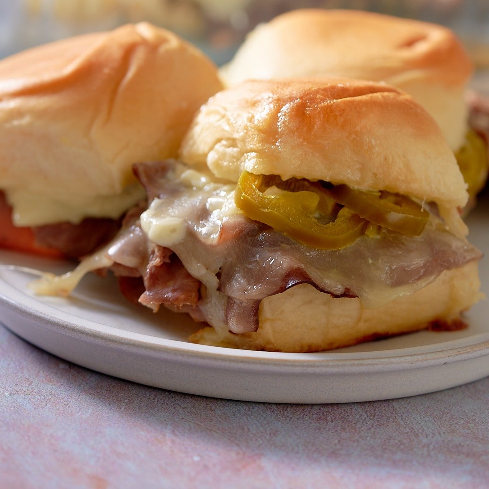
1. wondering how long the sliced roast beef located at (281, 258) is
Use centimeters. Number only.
7.9
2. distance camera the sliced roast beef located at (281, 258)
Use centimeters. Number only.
32.4
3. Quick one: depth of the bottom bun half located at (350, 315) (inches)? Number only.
13.0
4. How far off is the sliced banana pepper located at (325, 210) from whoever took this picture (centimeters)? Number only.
33.3
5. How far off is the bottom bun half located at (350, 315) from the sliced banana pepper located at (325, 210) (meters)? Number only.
0.024
